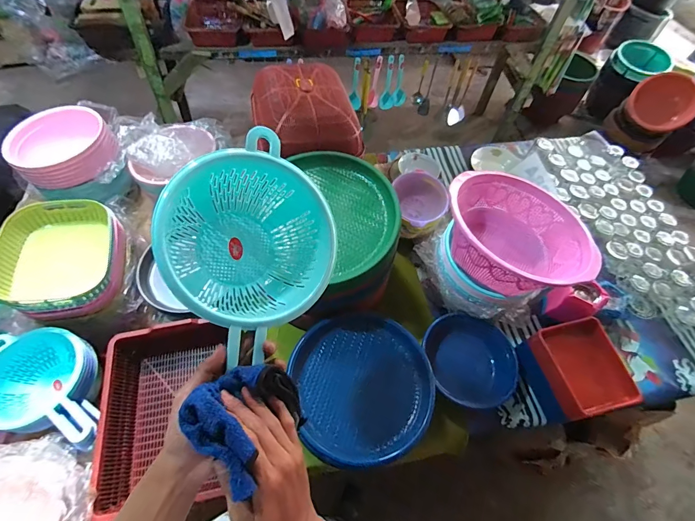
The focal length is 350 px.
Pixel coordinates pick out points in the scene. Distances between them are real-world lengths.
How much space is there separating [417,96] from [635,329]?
5.170ft

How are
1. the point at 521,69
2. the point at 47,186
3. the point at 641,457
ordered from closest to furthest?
1. the point at 47,186
2. the point at 641,457
3. the point at 521,69

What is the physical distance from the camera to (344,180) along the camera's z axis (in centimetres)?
95.4

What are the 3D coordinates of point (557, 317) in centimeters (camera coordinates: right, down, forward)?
(64.1, 17.3, 107.5)

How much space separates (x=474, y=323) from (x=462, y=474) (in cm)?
74.7

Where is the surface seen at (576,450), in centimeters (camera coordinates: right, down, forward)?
(73.0, 60.5, 112.4)

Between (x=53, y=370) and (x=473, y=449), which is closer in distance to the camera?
(x=53, y=370)

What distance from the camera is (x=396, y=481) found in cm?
133.0

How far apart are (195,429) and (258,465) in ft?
0.24

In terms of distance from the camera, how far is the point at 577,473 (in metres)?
1.38

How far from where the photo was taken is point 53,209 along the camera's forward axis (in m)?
0.99

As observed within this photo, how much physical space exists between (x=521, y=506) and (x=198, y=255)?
5.108 ft

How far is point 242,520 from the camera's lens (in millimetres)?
350

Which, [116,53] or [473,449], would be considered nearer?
[473,449]

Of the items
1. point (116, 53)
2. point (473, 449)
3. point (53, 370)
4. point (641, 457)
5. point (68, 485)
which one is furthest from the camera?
point (116, 53)

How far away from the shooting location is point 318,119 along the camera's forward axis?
1.00 metres

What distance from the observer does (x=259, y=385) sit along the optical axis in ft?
1.28

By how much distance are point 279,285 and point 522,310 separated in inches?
33.23

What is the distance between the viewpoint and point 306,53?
70.14 inches

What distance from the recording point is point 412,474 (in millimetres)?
1346

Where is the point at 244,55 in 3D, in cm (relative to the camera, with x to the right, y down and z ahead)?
(-52.2, -103.8, 179.0)

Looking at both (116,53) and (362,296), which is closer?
(362,296)

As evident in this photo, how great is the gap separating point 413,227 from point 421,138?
1641mm
